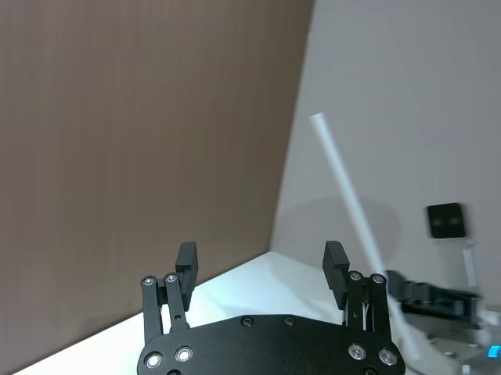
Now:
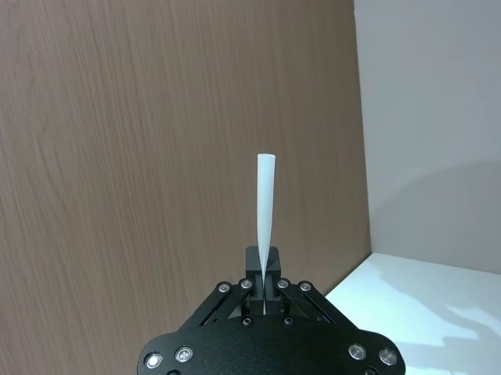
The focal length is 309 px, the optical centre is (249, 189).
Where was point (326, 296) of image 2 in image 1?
[222, 274]
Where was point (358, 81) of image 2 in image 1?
[294, 108]
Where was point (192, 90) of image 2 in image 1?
[156, 79]
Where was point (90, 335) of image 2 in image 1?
[22, 250]
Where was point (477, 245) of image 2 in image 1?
hidden
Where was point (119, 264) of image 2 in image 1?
[61, 199]
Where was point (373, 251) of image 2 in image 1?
[270, 250]
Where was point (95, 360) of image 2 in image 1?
[21, 271]
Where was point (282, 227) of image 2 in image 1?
[200, 208]
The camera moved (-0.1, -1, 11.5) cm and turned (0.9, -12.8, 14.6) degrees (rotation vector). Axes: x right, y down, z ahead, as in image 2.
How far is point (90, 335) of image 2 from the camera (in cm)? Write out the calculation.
Same point in image 1: (22, 250)
Lens distortion: small
With the camera's turn undone = (22, 250) rotated by (-0.9, 12.8, -14.6) degrees = (133, 289)
Disparity in y = 289 - 335 = -46 px
Pixels from centre = 289 - 189 = 100 px
Depth = (focal length * move down - pixels from centre * move ahead) / disparity = (309 * (-1) - 100 * 11.5) / (-46) = (-309 - 1150) / (-46) = -1459 / (-46) = 31.7 cm
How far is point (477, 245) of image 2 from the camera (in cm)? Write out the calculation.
Same point in image 1: hidden, so can't triangulate
Estimated depth: about 65.2 cm
